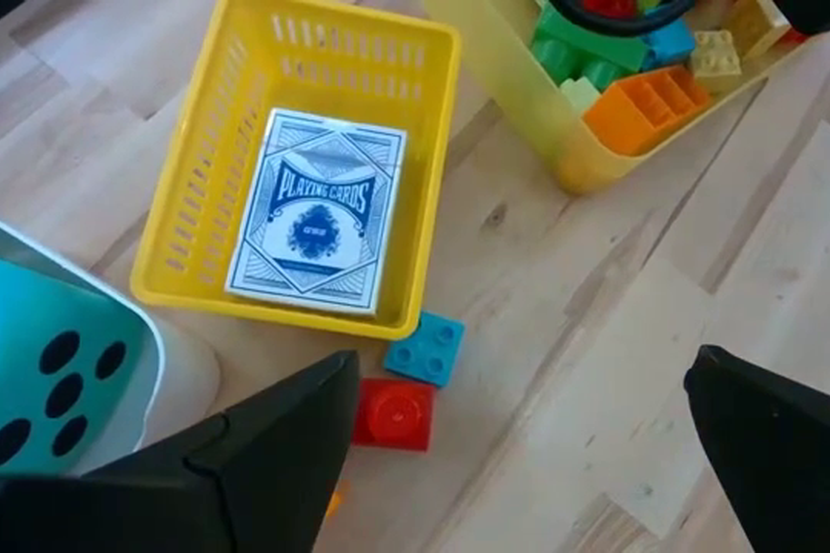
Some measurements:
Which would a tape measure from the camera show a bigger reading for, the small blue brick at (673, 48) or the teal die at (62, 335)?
the small blue brick
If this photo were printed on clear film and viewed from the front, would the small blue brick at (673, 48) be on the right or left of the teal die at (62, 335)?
right
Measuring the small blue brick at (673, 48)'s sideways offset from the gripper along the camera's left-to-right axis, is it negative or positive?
positive
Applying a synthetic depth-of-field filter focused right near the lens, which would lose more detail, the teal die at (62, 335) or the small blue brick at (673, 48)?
the small blue brick
